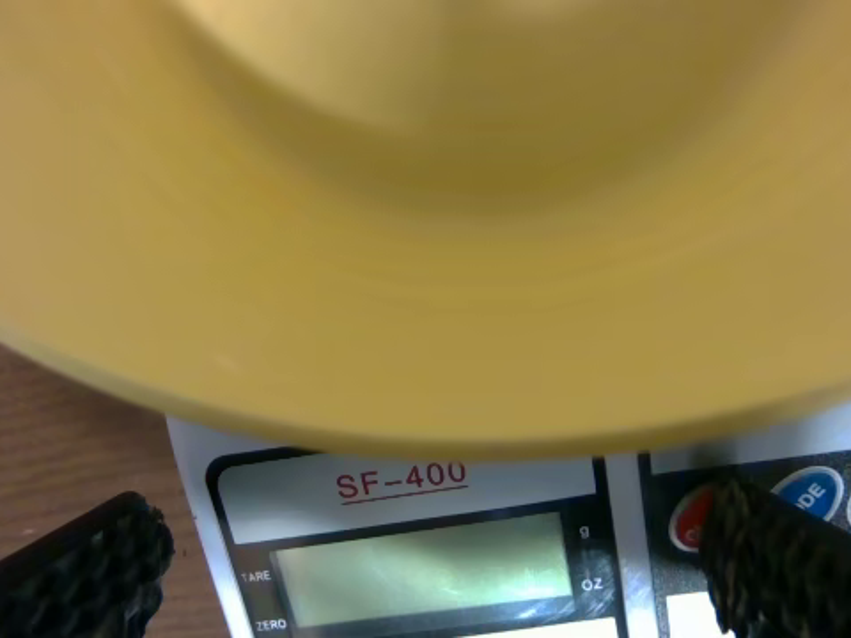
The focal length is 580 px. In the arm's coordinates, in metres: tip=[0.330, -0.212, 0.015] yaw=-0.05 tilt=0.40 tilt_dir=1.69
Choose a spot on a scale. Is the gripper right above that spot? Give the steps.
Scale: at (396, 482)
Spot straight below the gripper: (430, 513)
Error right in the image ≈ -0.006 m
Error up in the image ≈ 0.006 m
Image right, in the arm's axes = (cos(yaw), sin(yaw)) = (cos(-0.05), sin(-0.05)) = (0.999, -0.050)
Image up, in the arm's axes = (-sin(yaw), cos(yaw)) = (0.050, 0.999)
Move = error right * image right + error up * image up = -0.006 * (0.999, -0.050) + 0.006 * (0.050, 0.999) = (-0.006, 0.006) m
Goal = tip + move = (0.330, -0.212) + (-0.006, 0.006) = (0.324, -0.206) m
Distance to move = sqrt((-0.006)^2 + 0.006^2) = 0.008 m
Lined up (within 0.02 m)? 0.008 < 0.02, so yes
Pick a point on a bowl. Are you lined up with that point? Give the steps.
Bowl: at (429, 213)
Spot straight below the gripper: (430, 513)
Error right in the image ≈ 0.002 m
Error up in the image ≈ 0.049 m
Image right, in the arm's axes = (cos(yaw), sin(yaw)) = (cos(-0.05), sin(-0.05)) = (0.999, -0.050)
Image up, in the arm's axes = (-sin(yaw), cos(yaw)) = (0.050, 0.999)
Move = error right * image right + error up * image up = 0.002 * (0.999, -0.050) + 0.049 * (0.050, 0.999) = (0.004, 0.049) m
Goal = tip + move = (0.330, -0.212) + (0.004, 0.049) = (0.334, -0.163) m
Distance to move = sqrt(0.004^2 + 0.049^2) = 0.049 m
Lined up (within 0.02 m)? 0.049 >= 0.02, so no
